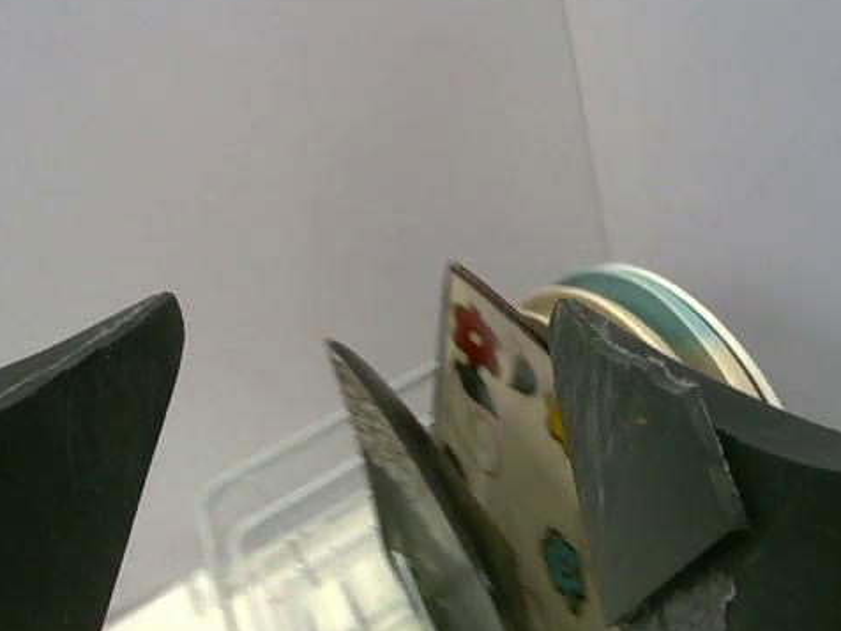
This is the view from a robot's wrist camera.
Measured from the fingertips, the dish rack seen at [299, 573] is 17.2 inches away.
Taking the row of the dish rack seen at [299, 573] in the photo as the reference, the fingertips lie above it.
